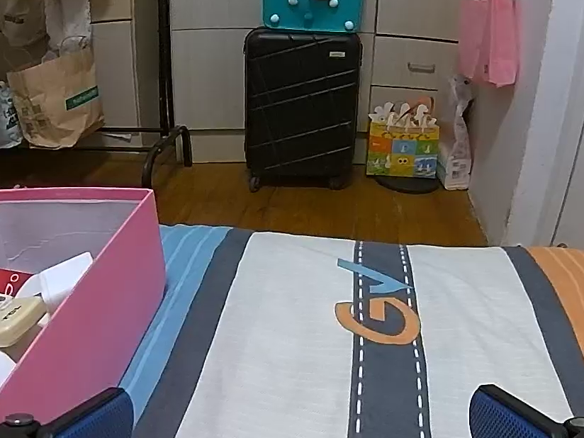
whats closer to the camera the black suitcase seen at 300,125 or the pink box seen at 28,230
Going with the pink box.

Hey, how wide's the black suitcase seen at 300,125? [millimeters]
Just about 343 millimeters.

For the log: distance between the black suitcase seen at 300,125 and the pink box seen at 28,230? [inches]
My estimate is 48.2 inches.

